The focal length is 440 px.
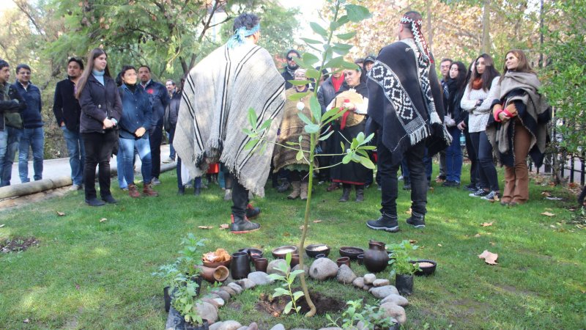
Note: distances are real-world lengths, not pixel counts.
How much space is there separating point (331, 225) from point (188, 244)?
2057 mm

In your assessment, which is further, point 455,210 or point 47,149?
point 47,149

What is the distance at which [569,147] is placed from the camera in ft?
17.0

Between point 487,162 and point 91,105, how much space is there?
5.30 metres

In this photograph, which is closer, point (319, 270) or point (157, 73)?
point (319, 270)

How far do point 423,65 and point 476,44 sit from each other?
1483 cm

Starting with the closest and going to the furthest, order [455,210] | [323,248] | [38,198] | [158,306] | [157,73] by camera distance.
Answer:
[158,306] → [323,248] → [455,210] → [38,198] → [157,73]

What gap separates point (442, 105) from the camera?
4.58 meters

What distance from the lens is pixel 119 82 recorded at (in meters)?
7.01

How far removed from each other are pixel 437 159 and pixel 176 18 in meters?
6.91

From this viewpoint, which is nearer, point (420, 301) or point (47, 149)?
point (420, 301)

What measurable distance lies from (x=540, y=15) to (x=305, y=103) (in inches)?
142

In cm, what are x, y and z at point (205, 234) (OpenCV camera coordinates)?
(-89, 70, 449)

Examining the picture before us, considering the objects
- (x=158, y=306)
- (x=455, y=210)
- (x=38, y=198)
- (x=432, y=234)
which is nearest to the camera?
(x=158, y=306)

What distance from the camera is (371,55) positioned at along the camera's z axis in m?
7.28

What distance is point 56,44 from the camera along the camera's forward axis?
782cm

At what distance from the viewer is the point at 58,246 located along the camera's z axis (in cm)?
413

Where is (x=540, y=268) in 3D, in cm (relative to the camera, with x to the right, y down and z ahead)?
(191, 80, 342)

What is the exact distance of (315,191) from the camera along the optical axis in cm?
678

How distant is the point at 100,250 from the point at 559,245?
162 inches

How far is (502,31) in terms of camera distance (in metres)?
11.5

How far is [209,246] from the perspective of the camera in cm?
405

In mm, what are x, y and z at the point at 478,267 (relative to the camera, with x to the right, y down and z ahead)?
(1454, 800, 3471)
